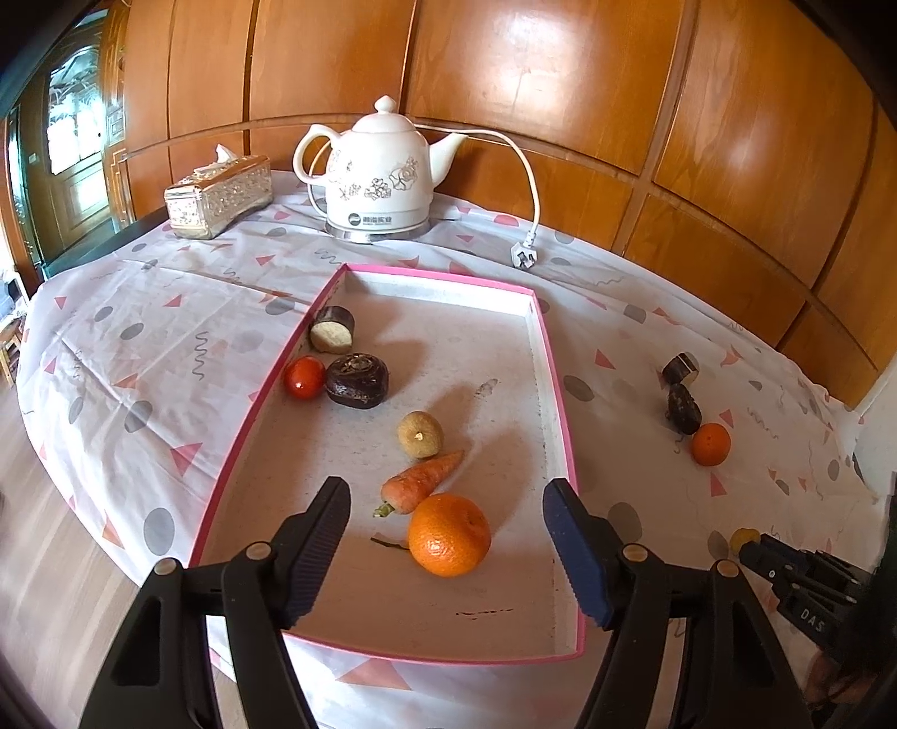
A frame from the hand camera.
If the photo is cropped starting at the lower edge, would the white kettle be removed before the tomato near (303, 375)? no
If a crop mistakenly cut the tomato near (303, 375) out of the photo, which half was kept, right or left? right
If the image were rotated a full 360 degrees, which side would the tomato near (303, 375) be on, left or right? left
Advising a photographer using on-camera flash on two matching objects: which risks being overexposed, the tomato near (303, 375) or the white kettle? the tomato
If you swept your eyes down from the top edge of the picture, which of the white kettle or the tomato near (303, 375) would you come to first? the white kettle
